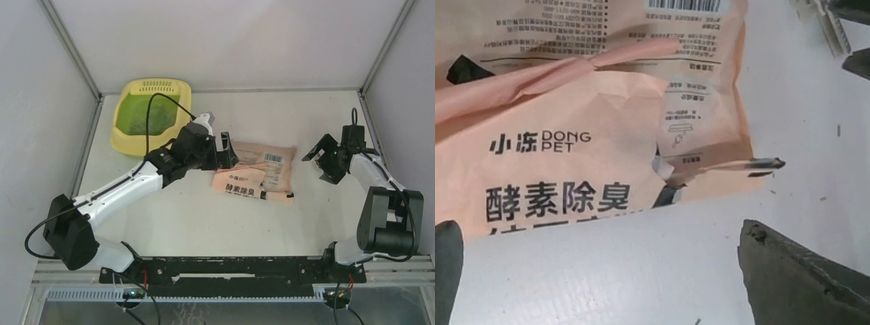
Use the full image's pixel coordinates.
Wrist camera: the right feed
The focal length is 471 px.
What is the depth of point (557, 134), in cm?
30.5
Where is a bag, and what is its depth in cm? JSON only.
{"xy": [576, 96], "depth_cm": 30.1}
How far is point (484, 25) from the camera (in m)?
0.28
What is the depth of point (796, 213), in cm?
44.0
